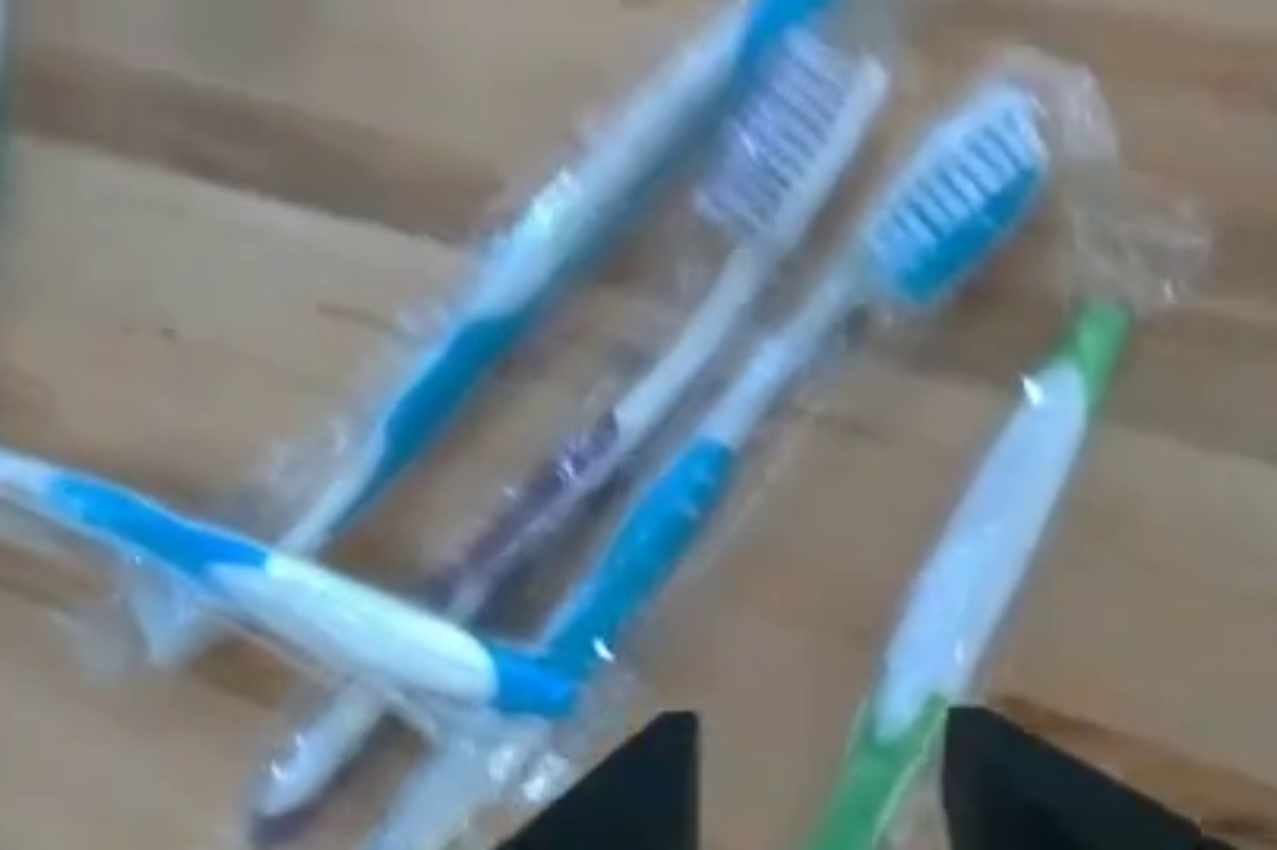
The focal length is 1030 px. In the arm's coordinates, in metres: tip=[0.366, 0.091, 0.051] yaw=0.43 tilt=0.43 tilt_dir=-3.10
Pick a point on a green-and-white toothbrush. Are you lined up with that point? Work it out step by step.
Green-and-white toothbrush: pixel (956, 617)
Where the gripper would land: (946, 627)
Offset right in the image ≈ 0.002 m
Offset up in the image ≈ 0.001 m
Image right, in the arm's axes = (cos(yaw), sin(yaw)) = (cos(0.43), sin(0.43)) = (0.909, 0.417)
Image up, in the arm's axes = (-sin(yaw), cos(yaw)) = (-0.417, 0.909)
Move = offset right * image right + offset up * image up = 0.002 * (0.909, 0.417) + 0.001 * (-0.417, 0.909) = (0.001, 0.002) m
New position = tip + move = (0.366, 0.091) + (0.001, 0.002) = (0.367, 0.093) m
Length of the move = sqrt(0.001^2 + 0.002^2) = 0.002 m
Lined up (within 0.02 m)? 0.002 < 0.02, so yes
